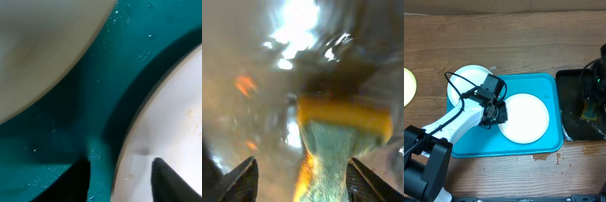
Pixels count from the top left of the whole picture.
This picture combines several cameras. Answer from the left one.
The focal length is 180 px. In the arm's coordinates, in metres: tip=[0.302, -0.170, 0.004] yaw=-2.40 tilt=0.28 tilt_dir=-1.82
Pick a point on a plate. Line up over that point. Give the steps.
Plate: pixel (8, 62)
Going straight down, the gripper lands at: (117, 160)
Gap right in the picture ~ -0.047 m
Gap up in the picture ~ 0.054 m
Picture right, in the arm's axes = (cos(yaw), sin(yaw)) = (cos(-2.40), sin(-2.40)) = (-0.737, -0.675)
Picture up, in the arm's axes = (-sin(yaw), cos(yaw)) = (0.675, -0.737)
Move = gap right * picture right + gap up * picture up = -0.047 * (-0.737, -0.675) + 0.054 * (0.675, -0.737) = (0.071, -0.008) m
Goal = tip + move = (0.302, -0.170) + (0.071, -0.008) = (0.373, -0.178) m
Distance to move = sqrt(0.071**2 + (-0.008)**2) = 0.071 m
Already lined up (within 0.02 m)? 0.071 >= 0.02, so no
